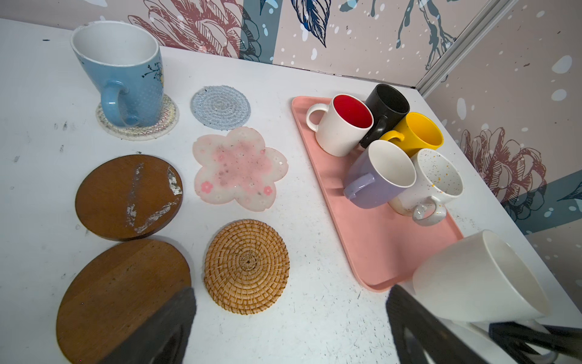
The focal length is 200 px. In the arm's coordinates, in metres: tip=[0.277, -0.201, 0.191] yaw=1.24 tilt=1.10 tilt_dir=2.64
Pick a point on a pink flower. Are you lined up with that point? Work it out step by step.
Pink flower: at (239, 167)
Spot straight below the gripper: (239, 316)
Offset right in the picture ≈ -0.023 m
Offset up in the picture ≈ 0.190 m
Picture right, in the arm's axes = (cos(yaw), sin(yaw)) = (cos(1.24), sin(1.24)) = (0.325, 0.946)
Picture up, in the arm's axes = (-sin(yaw), cos(yaw)) = (-0.946, 0.325)
Move = offset right × picture right + offset up × picture up = -0.023 × (0.325, 0.946) + 0.190 × (-0.946, 0.325) = (-0.187, 0.040) m
Goal = tip + move = (0.277, -0.201) + (-0.187, 0.040) = (0.090, -0.161) m
Length of the move = √((-0.187)² + 0.040²) = 0.191 m
Lined up (within 0.02 m)? 0.191 ≥ 0.02, so no
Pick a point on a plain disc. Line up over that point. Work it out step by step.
Plain disc: at (123, 293)
Spot straight below the gripper: (239, 316)
Offset right in the picture ≈ -0.118 m
Offset up in the picture ≈ 0.019 m
Picture right, in the arm's axes = (cos(yaw), sin(yaw)) = (cos(1.24), sin(1.24)) = (0.325, 0.946)
Picture up, in the arm's axes = (-sin(yaw), cos(yaw)) = (-0.946, 0.325)
Move = offset right × picture right + offset up × picture up = -0.118 × (0.325, 0.946) + 0.019 × (-0.946, 0.325) = (-0.056, -0.105) m
Goal = tip + move = (0.277, -0.201) + (-0.056, -0.105) = (0.221, -0.306) m
Length of the move = √((-0.056)² + (-0.105)²) = 0.119 m
Already lined up (within 0.02 m)? 0.119 ≥ 0.02, so no
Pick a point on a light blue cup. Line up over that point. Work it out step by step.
Light blue cup: at (126, 72)
Spot straight below the gripper: (239, 316)
Offset right in the picture ≈ -0.163 m
Offset up in the picture ≈ 0.209 m
Picture right, in the arm's axes = (cos(yaw), sin(yaw)) = (cos(1.24), sin(1.24)) = (0.325, 0.946)
Picture up, in the arm's axes = (-sin(yaw), cos(yaw)) = (-0.946, 0.325)
Move = offset right × picture right + offset up × picture up = -0.163 × (0.325, 0.946) + 0.209 × (-0.946, 0.325) = (-0.251, -0.086) m
Goal = tip + move = (0.277, -0.201) + (-0.251, -0.086) = (0.026, -0.287) m
Length of the move = √((-0.251)² + (-0.086)²) = 0.265 m
Already lined up (within 0.02 m)? 0.265 ≥ 0.02, so no
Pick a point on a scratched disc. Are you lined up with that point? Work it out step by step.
Scratched disc: at (126, 195)
Spot straight below the gripper: (239, 316)
Offset right in the picture ≈ -0.151 m
Offset up in the picture ≈ 0.116 m
Picture right, in the arm's axes = (cos(yaw), sin(yaw)) = (cos(1.24), sin(1.24)) = (0.325, 0.946)
Picture up, in the arm's axes = (-sin(yaw), cos(yaw)) = (-0.946, 0.325)
Move = offset right × picture right + offset up × picture up = -0.151 × (0.325, 0.946) + 0.116 × (-0.946, 0.325) = (-0.159, -0.105) m
Goal = tip + move = (0.277, -0.201) + (-0.159, -0.105) = (0.118, -0.306) m
Length of the move = √((-0.159)² + (-0.105)²) = 0.191 m
Lined up (within 0.02 m)? 0.191 ≥ 0.02, so no
